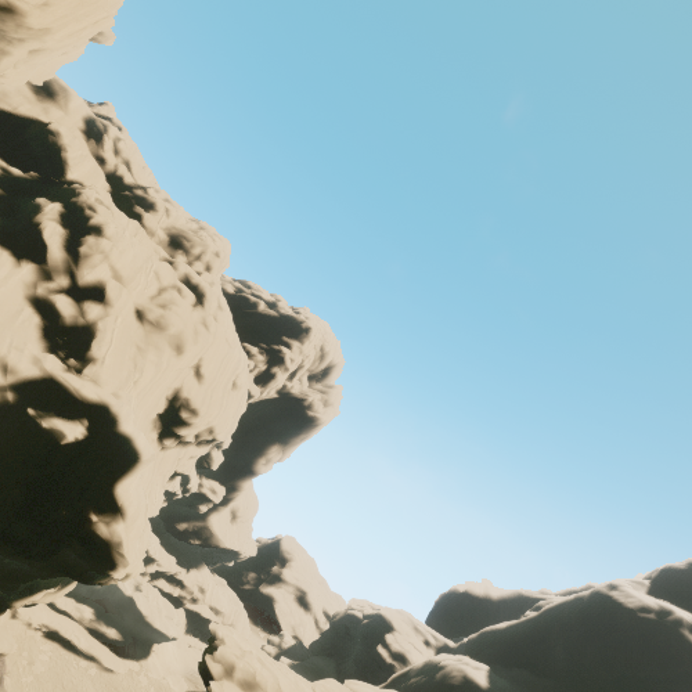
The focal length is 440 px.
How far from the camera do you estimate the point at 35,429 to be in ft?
69.7

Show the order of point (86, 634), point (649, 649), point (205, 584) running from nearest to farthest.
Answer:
point (649, 649) → point (86, 634) → point (205, 584)

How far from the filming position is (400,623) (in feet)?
179

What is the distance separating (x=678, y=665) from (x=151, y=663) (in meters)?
54.2

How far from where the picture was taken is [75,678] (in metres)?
41.4

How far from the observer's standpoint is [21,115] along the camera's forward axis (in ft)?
127

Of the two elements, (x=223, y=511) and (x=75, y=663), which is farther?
(x=223, y=511)

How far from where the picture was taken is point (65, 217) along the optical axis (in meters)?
32.1

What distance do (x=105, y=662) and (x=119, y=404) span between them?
37570 mm

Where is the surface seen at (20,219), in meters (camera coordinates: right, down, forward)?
(-22.33, -8.71, 30.80)

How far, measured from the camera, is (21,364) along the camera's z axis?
2223 cm

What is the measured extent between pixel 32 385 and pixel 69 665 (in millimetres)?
35751

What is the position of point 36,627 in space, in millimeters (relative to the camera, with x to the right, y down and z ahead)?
(-29463, 26806, 43078)

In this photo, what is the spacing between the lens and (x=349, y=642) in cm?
6142

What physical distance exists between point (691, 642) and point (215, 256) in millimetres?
61503

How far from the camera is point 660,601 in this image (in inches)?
1905

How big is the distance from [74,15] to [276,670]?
40.0 meters

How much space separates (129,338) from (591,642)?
53.4m

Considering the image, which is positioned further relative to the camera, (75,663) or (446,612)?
(446,612)

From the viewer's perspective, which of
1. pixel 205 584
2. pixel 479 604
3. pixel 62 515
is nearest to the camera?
pixel 62 515

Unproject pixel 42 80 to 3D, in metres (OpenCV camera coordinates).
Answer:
(-28.32, -24.76, 41.78)

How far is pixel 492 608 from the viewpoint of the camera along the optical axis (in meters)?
70.8
